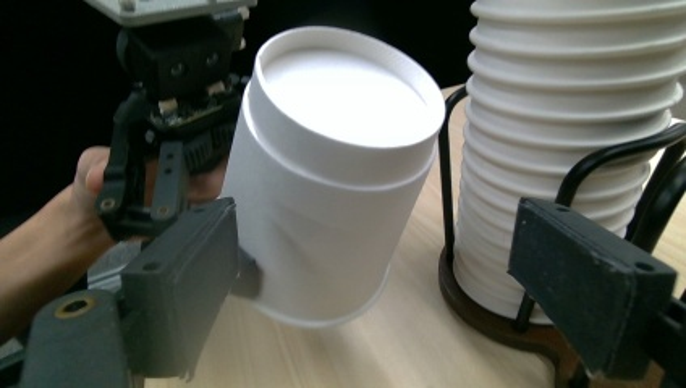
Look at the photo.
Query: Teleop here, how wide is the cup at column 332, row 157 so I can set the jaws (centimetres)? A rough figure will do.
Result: 6cm
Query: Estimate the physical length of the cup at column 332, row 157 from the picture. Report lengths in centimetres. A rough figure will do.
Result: 11cm
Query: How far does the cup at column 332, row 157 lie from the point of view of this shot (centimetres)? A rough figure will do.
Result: 9cm
